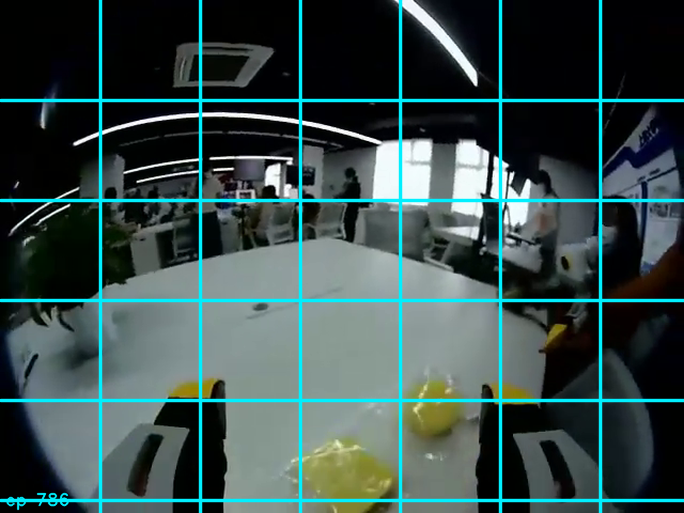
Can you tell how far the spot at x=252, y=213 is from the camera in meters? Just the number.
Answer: 2.56
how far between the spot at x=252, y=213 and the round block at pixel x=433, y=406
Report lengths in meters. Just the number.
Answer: 2.85
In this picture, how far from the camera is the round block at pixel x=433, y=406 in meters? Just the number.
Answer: 0.24
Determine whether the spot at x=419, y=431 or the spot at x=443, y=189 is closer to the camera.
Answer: spot at x=419, y=431
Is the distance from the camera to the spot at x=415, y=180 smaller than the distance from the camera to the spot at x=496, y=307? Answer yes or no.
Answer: No
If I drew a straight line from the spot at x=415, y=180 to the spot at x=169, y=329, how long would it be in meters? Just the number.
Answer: 4.98
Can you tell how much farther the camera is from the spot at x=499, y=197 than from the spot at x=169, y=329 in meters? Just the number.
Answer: 2.99
